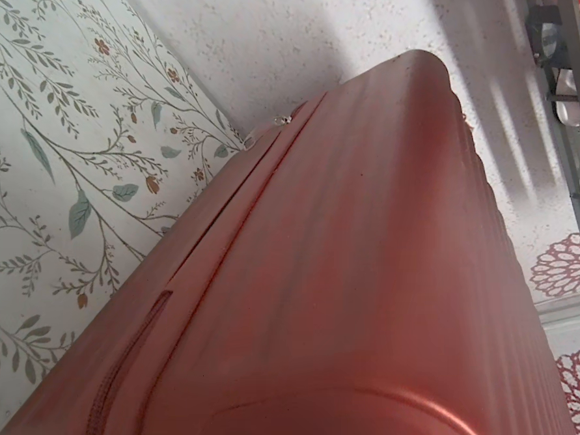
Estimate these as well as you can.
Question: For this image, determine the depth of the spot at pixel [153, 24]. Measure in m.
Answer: 0.513

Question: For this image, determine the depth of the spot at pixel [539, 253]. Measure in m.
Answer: 0.747

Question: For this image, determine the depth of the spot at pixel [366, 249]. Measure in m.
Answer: 0.155

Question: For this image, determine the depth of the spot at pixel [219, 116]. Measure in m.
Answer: 0.524

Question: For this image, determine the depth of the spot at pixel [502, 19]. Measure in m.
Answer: 0.497

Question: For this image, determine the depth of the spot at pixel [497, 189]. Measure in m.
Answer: 0.661

